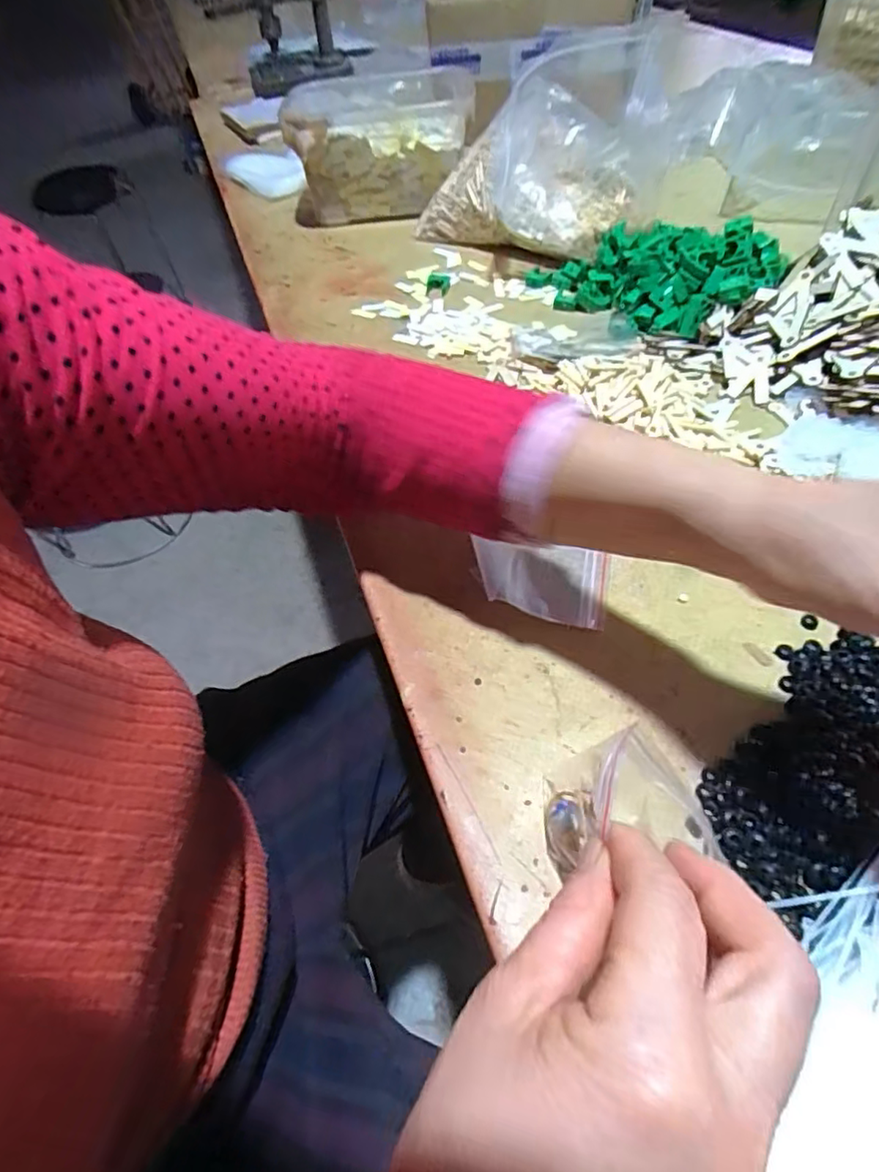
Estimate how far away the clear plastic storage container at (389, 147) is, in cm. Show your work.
Edges: (279, 120), (473, 120)
Physical size ≈ 25.1 cm
Apparent size = 473 - 279 = 194 px
Focal length ≈ 580 px
Distance = focal length * physical size / apparent size = 580 * 25.1 / 194 = 75.0 cm
